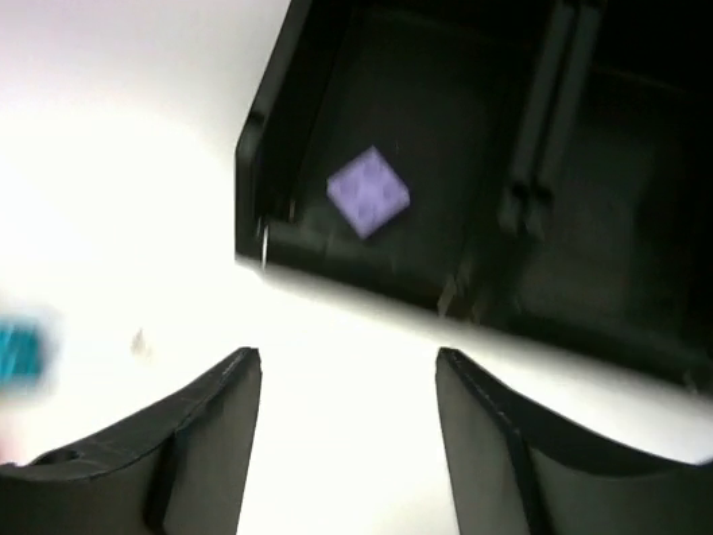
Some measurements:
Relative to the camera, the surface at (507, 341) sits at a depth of 0.282 metres.
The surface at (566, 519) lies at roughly 0.058 metres from the camera.
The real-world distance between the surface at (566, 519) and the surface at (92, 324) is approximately 0.284 metres.
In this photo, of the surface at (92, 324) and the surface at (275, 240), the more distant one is the surface at (92, 324).
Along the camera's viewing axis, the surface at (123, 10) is 0.318 metres out.
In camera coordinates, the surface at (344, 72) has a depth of 0.302 metres.
